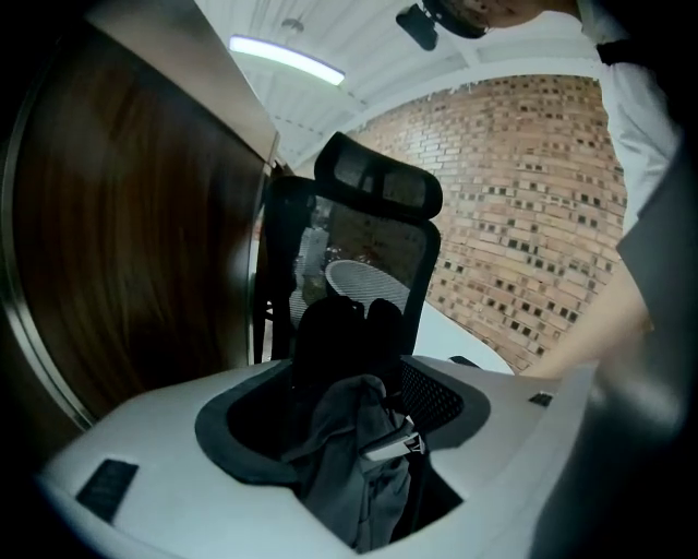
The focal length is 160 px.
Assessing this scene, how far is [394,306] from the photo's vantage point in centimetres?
46.2

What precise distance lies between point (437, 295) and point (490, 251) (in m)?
0.45

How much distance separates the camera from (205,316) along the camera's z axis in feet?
0.69

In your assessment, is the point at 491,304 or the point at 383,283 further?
the point at 491,304

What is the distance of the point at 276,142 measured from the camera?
0.28 metres

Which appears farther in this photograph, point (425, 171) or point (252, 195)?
point (425, 171)

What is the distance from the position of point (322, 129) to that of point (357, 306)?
12.895 ft

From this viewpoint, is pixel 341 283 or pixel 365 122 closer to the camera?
pixel 341 283

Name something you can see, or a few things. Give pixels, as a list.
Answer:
- dark grey garment (360, 480)

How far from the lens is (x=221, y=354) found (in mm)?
264

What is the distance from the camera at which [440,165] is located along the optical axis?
3.364 ft

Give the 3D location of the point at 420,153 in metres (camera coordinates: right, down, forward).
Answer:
(0.653, -1.058, 1.157)

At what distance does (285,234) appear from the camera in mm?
350

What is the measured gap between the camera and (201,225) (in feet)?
0.56

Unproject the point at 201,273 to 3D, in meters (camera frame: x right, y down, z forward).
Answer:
(-0.204, -0.003, 0.190)

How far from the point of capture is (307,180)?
1.094 feet

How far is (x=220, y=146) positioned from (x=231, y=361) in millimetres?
407

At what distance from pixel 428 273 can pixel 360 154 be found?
39.6cm
